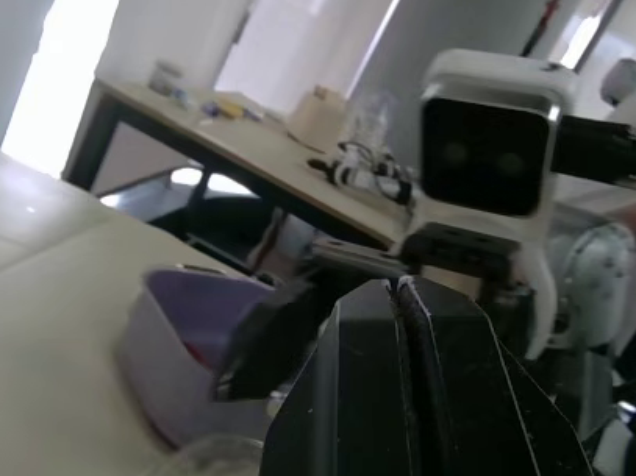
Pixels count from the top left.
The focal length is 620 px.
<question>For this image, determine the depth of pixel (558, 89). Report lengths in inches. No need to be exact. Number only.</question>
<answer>7</answer>
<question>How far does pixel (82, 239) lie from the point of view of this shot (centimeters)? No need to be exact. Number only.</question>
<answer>62</answer>
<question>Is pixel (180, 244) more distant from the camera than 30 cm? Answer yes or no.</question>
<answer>yes</answer>
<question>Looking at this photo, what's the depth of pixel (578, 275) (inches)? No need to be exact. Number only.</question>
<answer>11</answer>
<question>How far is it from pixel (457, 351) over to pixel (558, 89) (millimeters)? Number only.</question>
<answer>146</answer>
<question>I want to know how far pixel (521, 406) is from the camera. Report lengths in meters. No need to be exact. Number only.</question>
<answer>0.06</answer>
